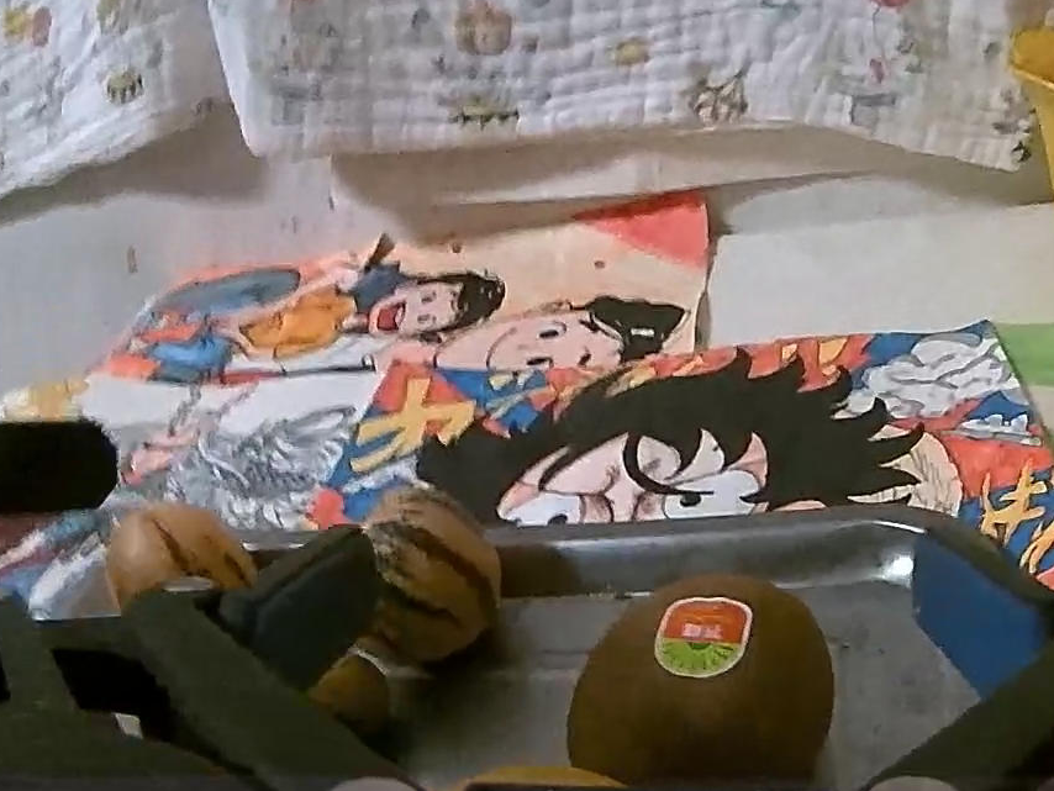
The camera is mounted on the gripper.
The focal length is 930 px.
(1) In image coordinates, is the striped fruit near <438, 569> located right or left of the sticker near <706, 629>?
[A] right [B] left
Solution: B
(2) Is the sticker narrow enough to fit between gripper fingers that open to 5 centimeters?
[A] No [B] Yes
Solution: B
